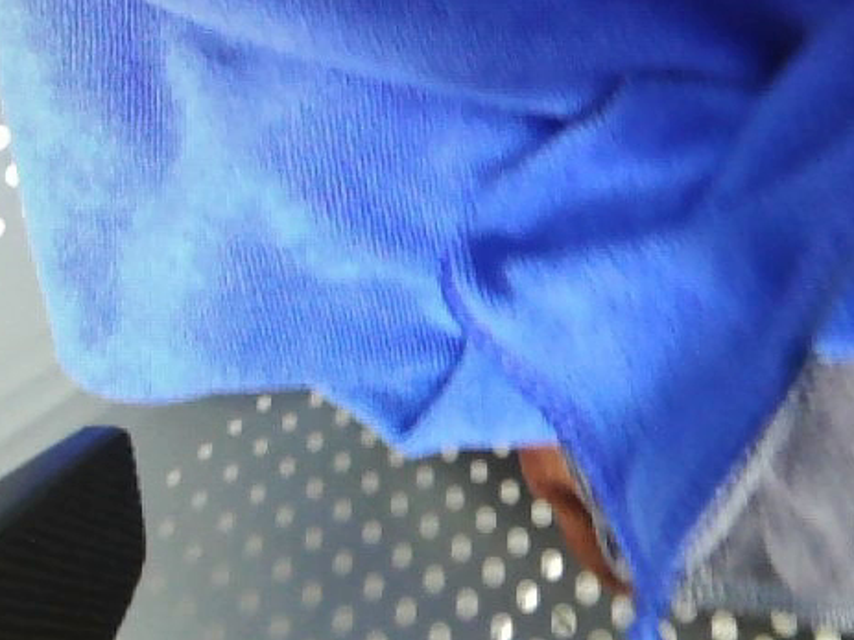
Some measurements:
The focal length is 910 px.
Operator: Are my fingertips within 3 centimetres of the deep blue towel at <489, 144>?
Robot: No.
